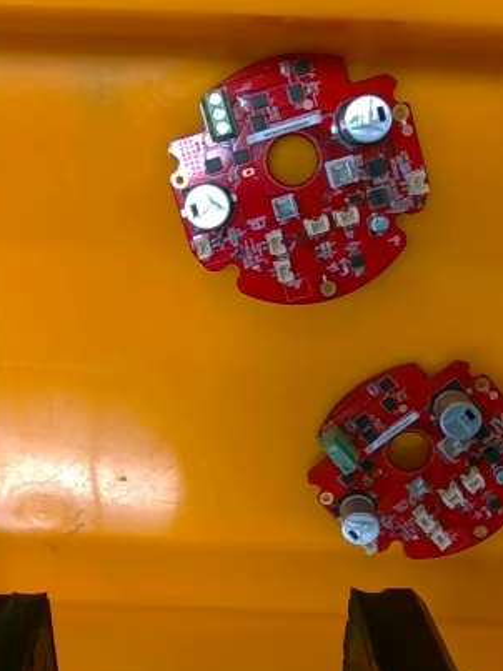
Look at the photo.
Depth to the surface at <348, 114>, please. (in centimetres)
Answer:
~22.2 cm
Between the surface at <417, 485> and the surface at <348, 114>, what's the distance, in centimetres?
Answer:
~16.3 cm
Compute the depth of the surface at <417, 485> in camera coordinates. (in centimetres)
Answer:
~29.4 cm
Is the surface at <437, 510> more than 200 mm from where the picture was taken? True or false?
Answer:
True
